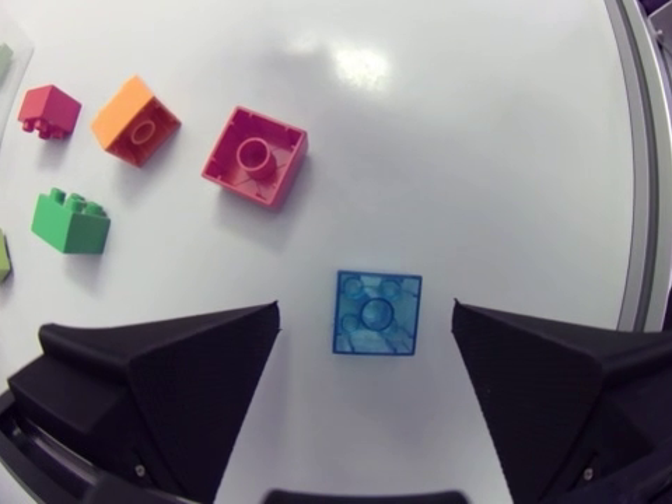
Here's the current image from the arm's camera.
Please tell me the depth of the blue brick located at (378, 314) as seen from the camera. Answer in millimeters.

117 millimeters.

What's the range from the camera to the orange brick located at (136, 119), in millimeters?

107 millimeters.

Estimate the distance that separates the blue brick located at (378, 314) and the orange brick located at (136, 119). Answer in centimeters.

12.8 centimeters.

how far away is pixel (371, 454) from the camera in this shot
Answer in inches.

5.5 inches.

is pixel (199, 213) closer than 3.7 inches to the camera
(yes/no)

No.

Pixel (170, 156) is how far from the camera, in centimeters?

13.4 centimeters.

